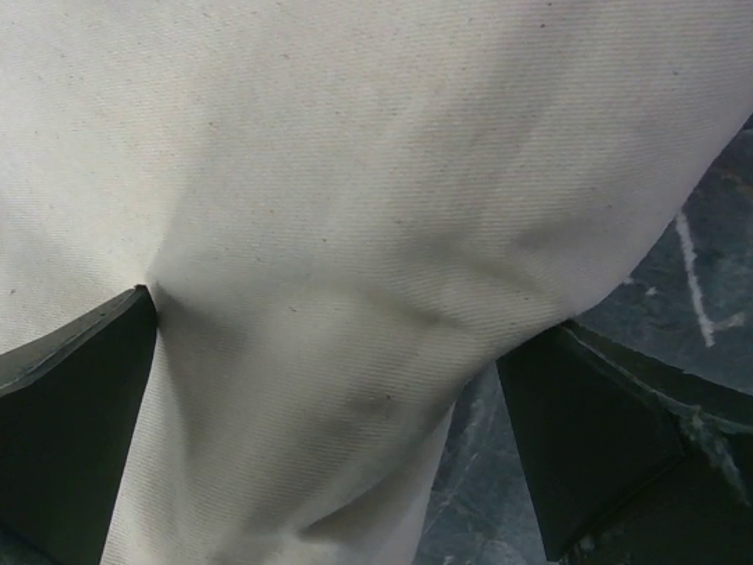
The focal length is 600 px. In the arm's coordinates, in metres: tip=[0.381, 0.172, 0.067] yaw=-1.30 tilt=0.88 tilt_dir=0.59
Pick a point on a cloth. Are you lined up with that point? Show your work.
Cloth: at (357, 115)
Where the gripper would land if lowered straight down: (321, 300)
Gap right in the image ≈ 0.016 m
Gap up in the image ≈ 0.042 m
Image right, in the arm's axes = (cos(yaw), sin(yaw)) = (cos(-1.30), sin(-1.30)) = (0.267, -0.964)
Image up, in the arm's axes = (-sin(yaw), cos(yaw)) = (0.964, 0.267)
Move = gap right × image right + gap up × image up = 0.016 × (0.267, -0.964) + 0.042 × (0.964, 0.267) = (0.045, -0.004) m
Goal = tip + move = (0.381, 0.172) + (0.045, -0.004) = (0.426, 0.168) m
Length of the move = √(0.045² + (-0.004)²) = 0.045 m
Lined up (within 0.02 m)? 0.045 ≥ 0.02, so no
